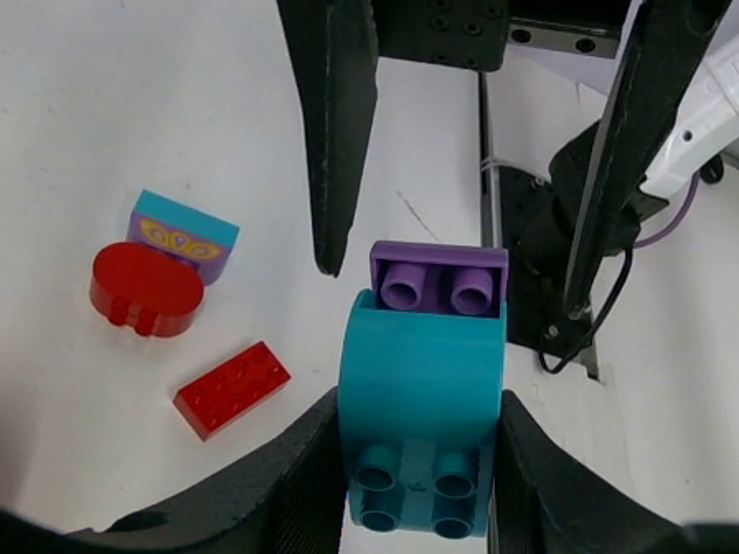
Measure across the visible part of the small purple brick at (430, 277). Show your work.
True size ≈ 3.0 cm
Endpoints: (372, 274), (505, 283)
Size in pixels = √((505 − 372)² + (283 − 274)²) = 133 px
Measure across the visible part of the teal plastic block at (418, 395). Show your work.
True size ≈ 4.8 cm
Endpoints: (404, 528), (428, 313)
Size in pixels = √((428 − 404)² + (528 − 313)²) = 216 px
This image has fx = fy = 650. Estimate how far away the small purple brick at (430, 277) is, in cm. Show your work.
Distance from the camera = focal length × true size / size in pixels = 650 × 3.0 / 133 = 14.7 cm
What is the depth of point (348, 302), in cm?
48.6
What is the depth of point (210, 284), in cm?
43.4
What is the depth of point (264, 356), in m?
0.409
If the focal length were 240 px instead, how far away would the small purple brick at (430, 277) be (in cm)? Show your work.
Distance from the camera = focal length × true size / size in pixels = 240 × 3.0 / 133 = 5.4 cm
